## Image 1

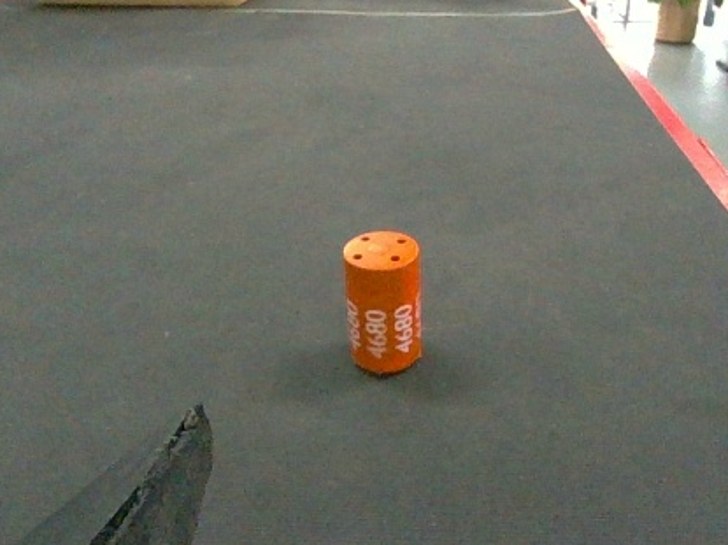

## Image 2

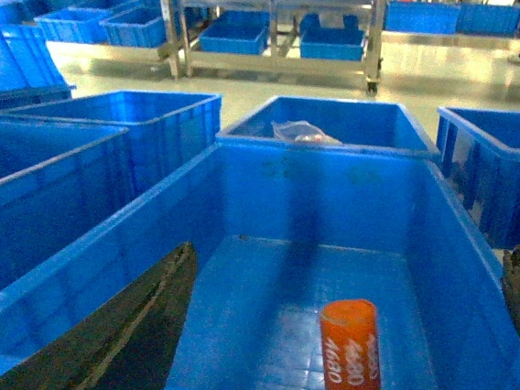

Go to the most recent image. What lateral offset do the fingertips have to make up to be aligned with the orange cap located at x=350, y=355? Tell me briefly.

Approximately 2.3 centimeters right.

